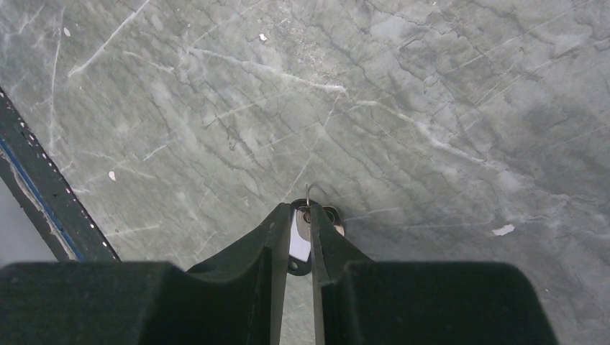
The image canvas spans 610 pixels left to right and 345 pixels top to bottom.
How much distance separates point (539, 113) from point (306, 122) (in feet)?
0.293

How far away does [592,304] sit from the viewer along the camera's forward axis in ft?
0.365

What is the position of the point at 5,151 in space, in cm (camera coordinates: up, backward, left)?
(2.1, -33.2, 32.8)

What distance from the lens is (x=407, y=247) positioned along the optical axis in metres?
0.140

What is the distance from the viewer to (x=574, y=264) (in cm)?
11.0

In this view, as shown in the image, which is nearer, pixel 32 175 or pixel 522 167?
pixel 522 167

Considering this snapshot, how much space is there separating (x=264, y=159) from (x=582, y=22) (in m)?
0.134

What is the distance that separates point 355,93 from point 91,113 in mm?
213

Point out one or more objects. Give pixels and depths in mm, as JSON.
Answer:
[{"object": "tiny key", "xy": [300, 242], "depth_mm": 167}]

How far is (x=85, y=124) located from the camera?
0.801ft

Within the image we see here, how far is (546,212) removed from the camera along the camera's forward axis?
0.110 meters

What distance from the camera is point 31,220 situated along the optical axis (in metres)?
0.352

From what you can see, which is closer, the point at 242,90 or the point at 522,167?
the point at 522,167

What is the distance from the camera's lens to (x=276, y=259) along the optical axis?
98 mm

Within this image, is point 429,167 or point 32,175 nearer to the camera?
point 429,167

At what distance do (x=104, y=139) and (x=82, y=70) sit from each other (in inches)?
2.03

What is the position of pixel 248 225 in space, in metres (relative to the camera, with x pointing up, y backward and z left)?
(-0.032, -0.186, 0.037)

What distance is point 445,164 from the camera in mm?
121
